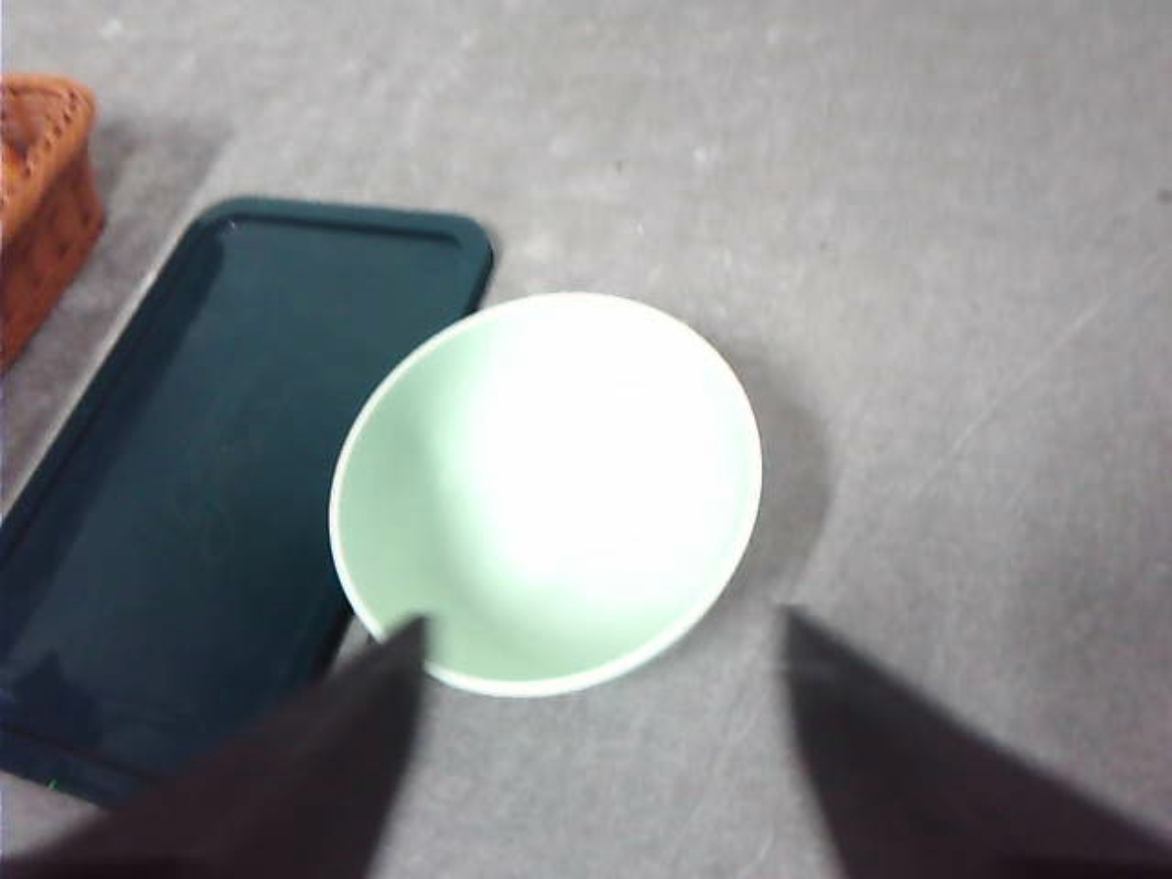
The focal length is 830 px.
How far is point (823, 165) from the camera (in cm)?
36.7
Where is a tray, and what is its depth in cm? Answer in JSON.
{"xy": [176, 497], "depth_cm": 33.8}
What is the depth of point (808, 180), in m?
0.365
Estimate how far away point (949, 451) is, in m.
0.293
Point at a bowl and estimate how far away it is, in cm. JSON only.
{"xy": [546, 493], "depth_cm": 31.6}
